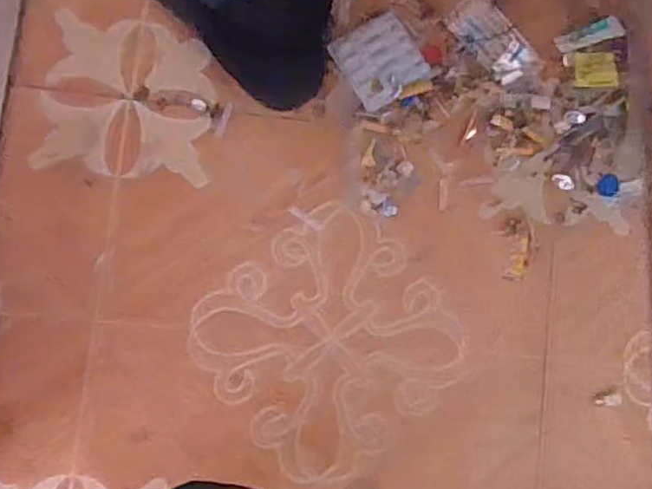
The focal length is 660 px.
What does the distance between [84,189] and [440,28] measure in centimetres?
35.7

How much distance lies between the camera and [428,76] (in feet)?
2.000

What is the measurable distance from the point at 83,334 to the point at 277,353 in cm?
16.6

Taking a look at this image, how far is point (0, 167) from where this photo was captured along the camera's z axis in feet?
2.011

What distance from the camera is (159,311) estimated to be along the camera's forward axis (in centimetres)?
60.9

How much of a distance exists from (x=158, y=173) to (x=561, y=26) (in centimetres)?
41.1

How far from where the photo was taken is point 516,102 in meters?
0.608

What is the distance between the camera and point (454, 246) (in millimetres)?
608

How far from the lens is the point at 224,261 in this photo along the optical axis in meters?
0.610

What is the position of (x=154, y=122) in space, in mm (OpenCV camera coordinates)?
(-151, -111, 623)

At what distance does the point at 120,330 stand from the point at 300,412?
173mm

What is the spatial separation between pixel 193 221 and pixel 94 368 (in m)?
0.150

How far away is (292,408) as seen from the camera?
1.960 ft

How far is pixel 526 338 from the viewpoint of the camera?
60.2 cm

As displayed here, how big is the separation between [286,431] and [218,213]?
0.203 meters

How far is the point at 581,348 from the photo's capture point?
0.598 metres

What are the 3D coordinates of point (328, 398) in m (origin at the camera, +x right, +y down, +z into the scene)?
(0.005, 0.137, 0.600)

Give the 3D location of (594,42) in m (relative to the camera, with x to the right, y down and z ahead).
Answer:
(0.265, -0.199, 0.614)
